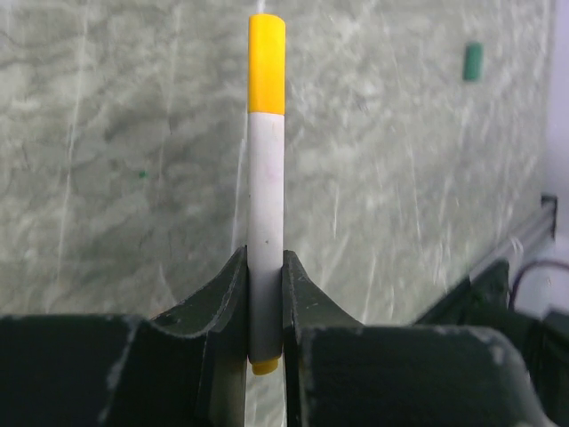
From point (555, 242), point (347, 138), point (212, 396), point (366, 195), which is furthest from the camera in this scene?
point (555, 242)

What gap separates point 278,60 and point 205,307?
7.8 cm

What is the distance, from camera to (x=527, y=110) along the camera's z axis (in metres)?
0.41

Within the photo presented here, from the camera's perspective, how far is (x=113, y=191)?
0.14 meters

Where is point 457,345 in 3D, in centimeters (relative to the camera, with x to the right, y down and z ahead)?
(1.7, 1.3, 3.4)

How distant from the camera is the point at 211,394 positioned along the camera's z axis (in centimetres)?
6.5

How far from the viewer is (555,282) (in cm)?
56.6

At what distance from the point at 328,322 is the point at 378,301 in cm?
21.7

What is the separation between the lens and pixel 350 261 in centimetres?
24.8

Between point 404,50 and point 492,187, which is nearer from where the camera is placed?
point 404,50

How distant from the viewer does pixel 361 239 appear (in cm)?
25.2

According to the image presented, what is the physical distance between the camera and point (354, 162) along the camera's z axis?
0.766 feet

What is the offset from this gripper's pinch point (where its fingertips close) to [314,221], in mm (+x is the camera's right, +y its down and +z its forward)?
(25, -14, 70)

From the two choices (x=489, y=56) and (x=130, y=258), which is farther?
(x=489, y=56)

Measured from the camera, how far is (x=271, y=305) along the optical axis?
0.12m

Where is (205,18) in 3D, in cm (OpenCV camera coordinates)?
(-3.5, -9.0, 15.7)

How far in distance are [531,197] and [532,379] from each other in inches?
10.14

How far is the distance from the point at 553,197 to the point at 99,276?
2.041 feet

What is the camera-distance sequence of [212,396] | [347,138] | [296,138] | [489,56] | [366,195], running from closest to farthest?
1. [212,396]
2. [296,138]
3. [347,138]
4. [366,195]
5. [489,56]

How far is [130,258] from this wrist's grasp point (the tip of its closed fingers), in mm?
62

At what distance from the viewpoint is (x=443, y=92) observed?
0.29 m

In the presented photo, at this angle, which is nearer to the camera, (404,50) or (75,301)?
(75,301)

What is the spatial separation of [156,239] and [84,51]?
0.08 meters

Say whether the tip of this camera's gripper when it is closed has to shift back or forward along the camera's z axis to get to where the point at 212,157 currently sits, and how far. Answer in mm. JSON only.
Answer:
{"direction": "forward", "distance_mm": 21}

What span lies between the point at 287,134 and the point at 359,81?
0.07 m

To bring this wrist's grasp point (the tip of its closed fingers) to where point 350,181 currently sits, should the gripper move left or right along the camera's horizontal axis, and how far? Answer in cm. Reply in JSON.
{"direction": "right", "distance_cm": 5.1}

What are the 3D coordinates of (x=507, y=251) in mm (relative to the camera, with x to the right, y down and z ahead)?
(282, 45, 434)
